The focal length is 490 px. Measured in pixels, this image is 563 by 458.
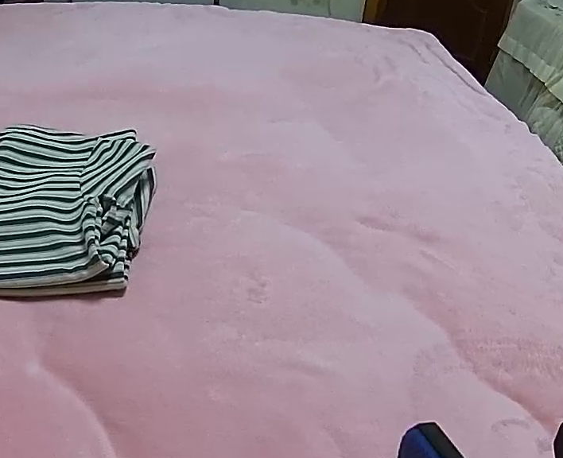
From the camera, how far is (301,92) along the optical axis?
38.55 inches

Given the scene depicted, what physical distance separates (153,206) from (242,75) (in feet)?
1.709

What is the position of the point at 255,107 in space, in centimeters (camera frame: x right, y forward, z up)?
(-4.2, 88.0, 22.2)

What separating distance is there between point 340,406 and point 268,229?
0.251 meters

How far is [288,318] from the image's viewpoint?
48.9cm

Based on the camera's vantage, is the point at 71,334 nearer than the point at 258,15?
Yes

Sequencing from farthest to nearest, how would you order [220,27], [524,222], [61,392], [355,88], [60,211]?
1. [220,27]
2. [355,88]
3. [524,222]
4. [60,211]
5. [61,392]

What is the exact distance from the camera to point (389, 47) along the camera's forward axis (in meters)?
1.384

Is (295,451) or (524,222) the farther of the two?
(524,222)

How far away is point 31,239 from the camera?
18.68 inches

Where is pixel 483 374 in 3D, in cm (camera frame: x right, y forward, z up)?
(22.4, 48.1, -14.8)

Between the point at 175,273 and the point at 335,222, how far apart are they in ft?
0.742

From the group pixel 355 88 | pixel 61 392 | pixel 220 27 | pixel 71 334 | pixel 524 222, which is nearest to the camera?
pixel 61 392

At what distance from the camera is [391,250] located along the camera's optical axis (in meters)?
0.610

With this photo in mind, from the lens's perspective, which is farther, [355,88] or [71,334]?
[355,88]

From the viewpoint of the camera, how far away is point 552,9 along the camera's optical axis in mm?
1640

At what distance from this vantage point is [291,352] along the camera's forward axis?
455 millimetres

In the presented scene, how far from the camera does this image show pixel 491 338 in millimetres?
520

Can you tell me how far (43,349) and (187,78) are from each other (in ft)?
2.290

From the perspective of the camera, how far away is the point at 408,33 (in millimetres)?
1563

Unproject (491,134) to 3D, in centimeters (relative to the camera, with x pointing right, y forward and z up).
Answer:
(45.4, 97.2, 20.7)

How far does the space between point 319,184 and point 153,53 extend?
2.020 feet

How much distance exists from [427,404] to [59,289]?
383 millimetres
